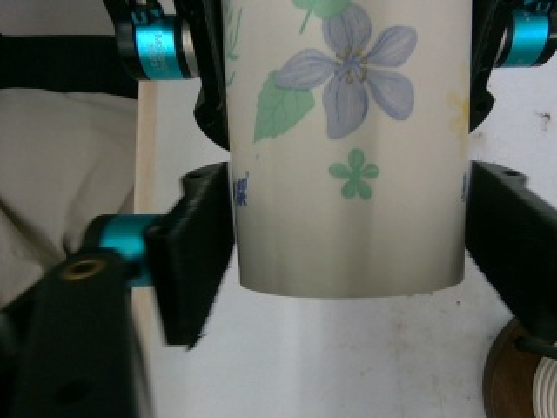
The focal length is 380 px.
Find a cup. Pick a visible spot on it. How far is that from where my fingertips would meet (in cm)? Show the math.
Where the fingertips would meet: pixel (347, 237), depth ~ 11.2 cm
Cup: pixel (347, 70), depth ~ 6.6 cm
Ahead = object depth - fingertip depth = 6.6 - 11.2 = -4.6 cm
Right of the fingertips ~ -0.4 cm
Down from the fingertips ~ -3.2 cm
Total distance = sqrt(ahead**2 + right**2 + down**2) = sqrt((-4.6)**2 + (-0.4)**2 + (-3.2)**2) = 5.6 cm
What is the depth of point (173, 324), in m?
0.073
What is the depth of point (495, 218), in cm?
8.7
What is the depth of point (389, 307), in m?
0.225
